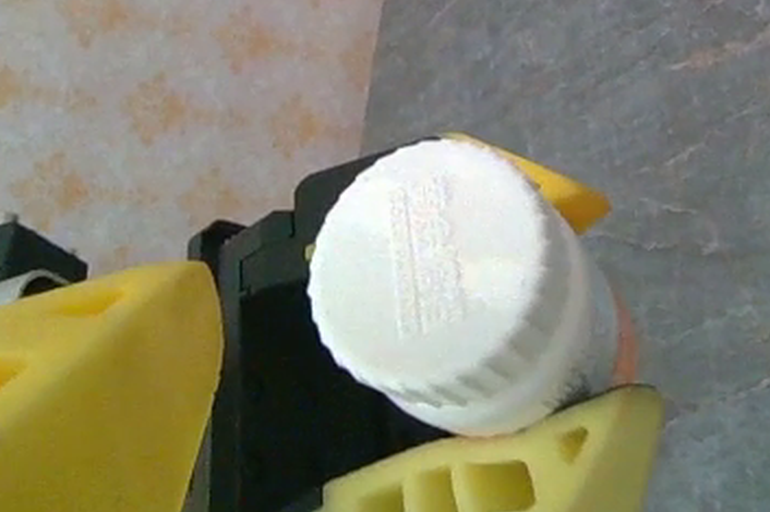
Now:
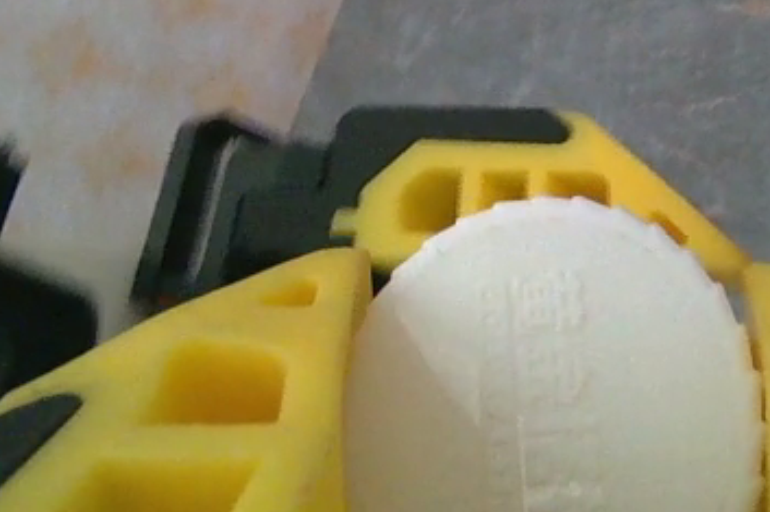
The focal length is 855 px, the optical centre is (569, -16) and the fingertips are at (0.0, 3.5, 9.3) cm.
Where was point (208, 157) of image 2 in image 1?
[215, 250]
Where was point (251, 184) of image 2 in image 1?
[245, 251]
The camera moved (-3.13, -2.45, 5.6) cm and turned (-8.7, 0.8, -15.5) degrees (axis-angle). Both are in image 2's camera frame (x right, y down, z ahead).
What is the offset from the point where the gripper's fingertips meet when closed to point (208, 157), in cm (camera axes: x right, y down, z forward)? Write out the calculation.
In image 1: (215, 250)
Lens distortion: small
Corrected for the turn = (215, 250) rotated by (8.7, -0.8, 15.5) degrees = (171, 13)
Shift in y = 13 − 157 = -144 px
Pixels from centre = 13 − (-16) = 29 px
Depth = (focal length × move down − pixels from centre × move ahead) ÷ shift = (855 × (-2.45) − 29 × 5.6) ÷ (-144) = (-2094.75 − 162.4) ÷ (-144) = -2257.15 ÷ (-144) = 15.7 cm
Right of the camera = (x − centre x) × depth ÷ focal length = (208 − 569) × 15.7 ÷ 855 = -6.6 cm
Down from the camera = (y − centre y) × depth ÷ focal length = (157 − (-16)) × 15.7 ÷ 855 = 3.2 cm
From the fingertips = (right, down, depth) − fingertips = (-6.6, 3.2, 15.7) − (0.0, 3.5, 9.3) = (-6.6, -0.3, 6.4) cm
Is that point where the fingertips would close? no
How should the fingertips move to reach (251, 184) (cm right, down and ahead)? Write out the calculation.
In image 1: (245, 251)
Lens distortion: small
Corrected for the turn = (245, 251) rotated by (8.7, -0.8, 15.5) degrees = (199, 22)
Shift in y = 22 − 184 = -162 px
Pixels from centre = 22 − (-16) = 38 px
Depth = (focal length × move down − pixels from centre × move ahead) ÷ shift = (855 × (-2.45) − 38 × 5.6) ÷ (-162) = (-2094.75 − 212.8) ÷ (-162) = -2307.55 ÷ (-162) = 14.2 cm
Right of the camera = (x − centre x) × depth ÷ focal length = (251 − 569) × 14.2 ÷ 855 = -5.3 cm
Down from the camera = (y − centre y) × depth ÷ focal length = (184 − (-16)) × 14.2 ÷ 855 = 3.3 cm
From the fingertips = (right, down, depth) − fingertips = (-5.3, 3.3, 14.2) − (0.0, 3.5, 9.3) = (-5.3, -0.2, 4.9) cm
Is that point where the fingertips would close? no
